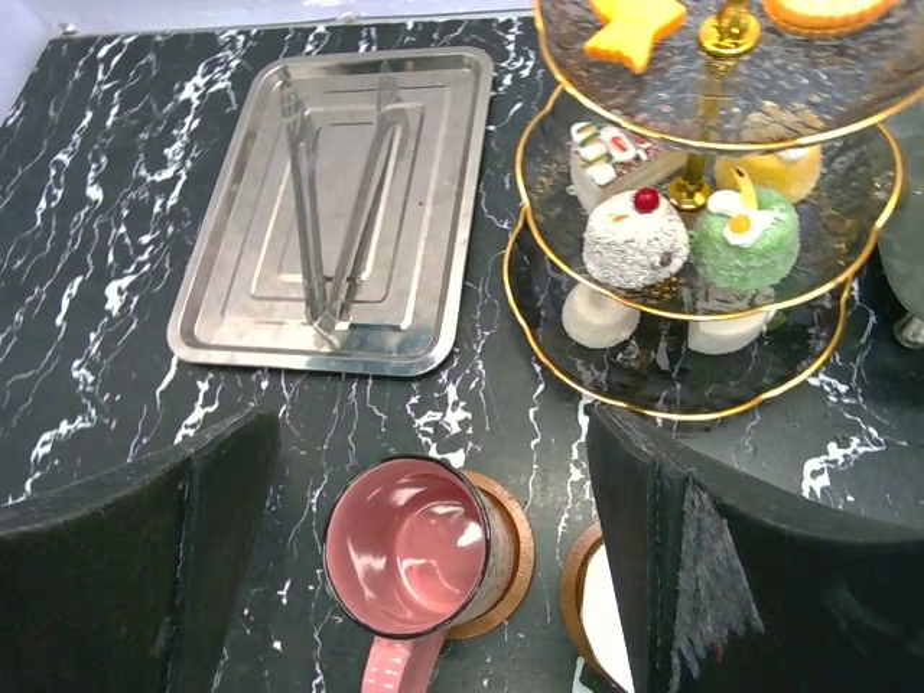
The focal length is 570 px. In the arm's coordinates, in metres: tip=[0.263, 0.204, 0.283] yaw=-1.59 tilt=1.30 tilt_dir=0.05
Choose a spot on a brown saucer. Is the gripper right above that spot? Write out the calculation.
Brown saucer: pixel (511, 511)
Going straight down, the gripper lands at: (529, 528)
Offset right in the image ≈ -0.011 m
Offset up in the image ≈ 0.012 m
Image right, in the arm's axes = (cos(yaw), sin(yaw)) = (cos(-1.59), sin(-1.59)) = (-0.019, -1.000)
Image up, in the arm's axes = (-sin(yaw), cos(yaw)) = (1.000, -0.019)
Move = offset right * image right + offset up * image up = -0.011 * (-0.019, -1.000) + 0.012 * (1.000, -0.019) = (0.012, 0.011) m
New position = tip + move = (0.263, 0.204) + (0.012, 0.011) = (0.275, 0.215) m
Length of the move = sqrt(0.012^2 + 0.011^2) = 0.016 m
Lined up (within 0.02 m)? 0.016 < 0.02, so yes
